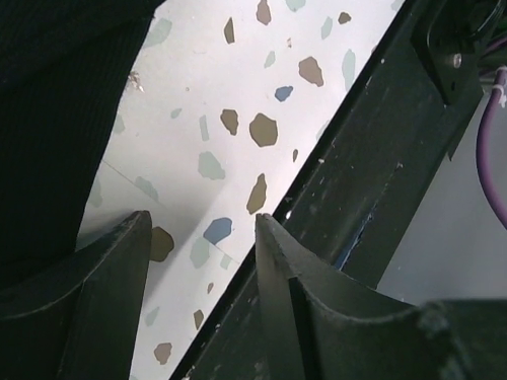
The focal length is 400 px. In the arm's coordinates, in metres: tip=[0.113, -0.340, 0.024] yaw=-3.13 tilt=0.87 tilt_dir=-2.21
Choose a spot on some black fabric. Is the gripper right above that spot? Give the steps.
Black fabric: pixel (24, 7)
Going straight down, the gripper lands at: (178, 208)
Error right in the image ~ -0.055 m
Error up in the image ~ 0.070 m
Image right, in the arm's axes = (cos(yaw), sin(yaw)) = (cos(-3.13), sin(-3.13)) = (-1.000, -0.012)
Image up, in the arm's axes = (-sin(yaw), cos(yaw)) = (0.012, -1.000)
Move = error right * image right + error up * image up = -0.055 * (-1.000, -0.012) + 0.070 * (0.012, -1.000) = (0.056, -0.069) m
New position = tip + move = (0.113, -0.340) + (0.056, -0.069) = (0.169, -0.409) m
Distance to move = sqrt(0.056**2 + (-0.069)**2) = 0.089 m
Lined up (within 0.02 m)? 0.089 >= 0.02, so no
